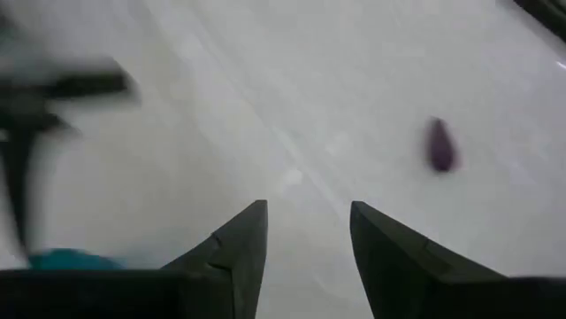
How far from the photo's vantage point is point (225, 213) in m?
0.30

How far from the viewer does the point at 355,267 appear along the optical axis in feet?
0.93

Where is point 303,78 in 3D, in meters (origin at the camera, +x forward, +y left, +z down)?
(0.345, -0.024, -0.100)

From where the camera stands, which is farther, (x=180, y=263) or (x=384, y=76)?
(x=384, y=76)

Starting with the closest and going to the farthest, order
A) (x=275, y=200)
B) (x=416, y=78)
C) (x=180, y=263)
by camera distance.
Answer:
(x=180, y=263), (x=275, y=200), (x=416, y=78)

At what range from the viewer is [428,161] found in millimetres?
311

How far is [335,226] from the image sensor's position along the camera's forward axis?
0.29 meters

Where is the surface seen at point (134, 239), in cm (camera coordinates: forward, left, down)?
(29.4, 15.4, 8.1)

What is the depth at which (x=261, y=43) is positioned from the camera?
0.36 meters

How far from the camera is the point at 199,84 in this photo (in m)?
0.35

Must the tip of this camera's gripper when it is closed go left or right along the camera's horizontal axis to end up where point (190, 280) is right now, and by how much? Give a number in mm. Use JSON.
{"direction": "left", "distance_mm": 23}

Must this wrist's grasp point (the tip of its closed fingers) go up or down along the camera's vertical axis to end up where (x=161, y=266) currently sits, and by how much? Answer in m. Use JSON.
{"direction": "down", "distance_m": 0.087}

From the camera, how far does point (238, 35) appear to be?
1.201 feet

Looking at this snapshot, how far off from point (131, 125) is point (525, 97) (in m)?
0.46

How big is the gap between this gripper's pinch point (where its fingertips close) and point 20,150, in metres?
0.15

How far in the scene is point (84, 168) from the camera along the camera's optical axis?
1.046ft

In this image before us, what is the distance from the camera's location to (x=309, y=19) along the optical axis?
37.0cm

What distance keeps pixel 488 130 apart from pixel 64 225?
475 millimetres

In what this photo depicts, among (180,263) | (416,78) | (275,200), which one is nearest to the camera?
(180,263)

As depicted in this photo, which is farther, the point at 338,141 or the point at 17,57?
the point at 17,57

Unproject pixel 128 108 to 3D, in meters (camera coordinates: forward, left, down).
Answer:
(0.340, 0.185, -0.063)

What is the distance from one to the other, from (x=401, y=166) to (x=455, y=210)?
0.229 feet

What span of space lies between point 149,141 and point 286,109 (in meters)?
0.16

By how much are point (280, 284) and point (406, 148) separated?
0.646 ft

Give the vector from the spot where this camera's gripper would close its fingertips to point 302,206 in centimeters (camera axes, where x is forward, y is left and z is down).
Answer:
(19.1, -0.8, 2.9)

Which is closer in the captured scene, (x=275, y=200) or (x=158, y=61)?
(x=275, y=200)

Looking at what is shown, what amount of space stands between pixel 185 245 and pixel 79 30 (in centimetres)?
32.1
